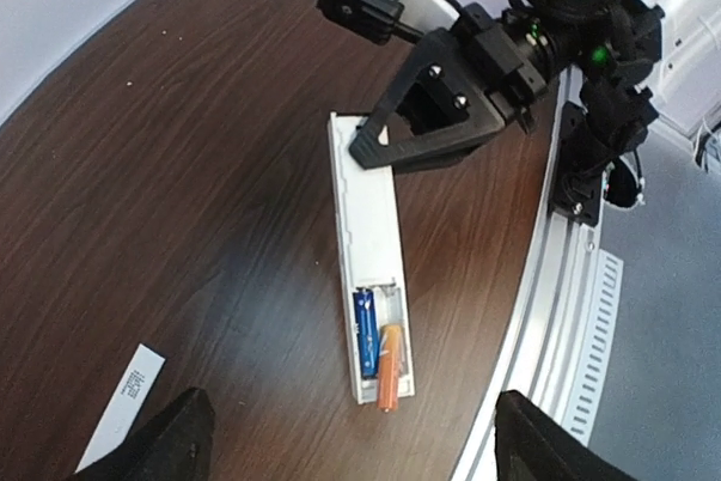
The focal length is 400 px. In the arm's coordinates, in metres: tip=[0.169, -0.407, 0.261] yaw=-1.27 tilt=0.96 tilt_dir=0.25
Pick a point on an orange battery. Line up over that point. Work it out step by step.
Orange battery: at (390, 358)
Where the gripper would land: (327, 420)
Gap right in the image ≈ 0.026 m
Gap up in the image ≈ 0.029 m
Image right, in the arm's axes = (cos(yaw), sin(yaw)) = (cos(-1.27), sin(-1.27)) = (0.296, -0.955)
Image up, in the arm's axes = (-sin(yaw), cos(yaw)) = (0.955, 0.296)
Move = gap right × image right + gap up × image up = 0.026 × (0.296, -0.955) + 0.029 × (0.955, 0.296) = (0.035, -0.016) m
Goal = tip + move = (0.169, -0.407) + (0.035, -0.016) = (0.204, -0.423) m
Distance to move = √(0.035² + (-0.016)²) = 0.038 m
Lined up before the move (within 0.02 m)? 0.038 ≥ 0.02, so no
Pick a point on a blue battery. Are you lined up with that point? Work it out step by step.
Blue battery: at (364, 298)
Where the gripper would land: (327, 420)
Gap right in the image ≈ 0.012 m
Gap up in the image ≈ 0.058 m
Image right, in the arm's axes = (cos(yaw), sin(yaw)) = (cos(-1.27), sin(-1.27)) = (0.296, -0.955)
Image up, in the arm's axes = (-sin(yaw), cos(yaw)) = (0.955, 0.296)
Move = gap right × image right + gap up × image up = 0.012 × (0.296, -0.955) + 0.058 × (0.955, 0.296) = (0.059, 0.006) m
Goal = tip + move = (0.169, -0.407) + (0.059, 0.006) = (0.228, -0.401) m
Distance to move = √(0.059² + 0.006²) = 0.059 m
Lined up (within 0.02 m)? 0.059 ≥ 0.02, so no
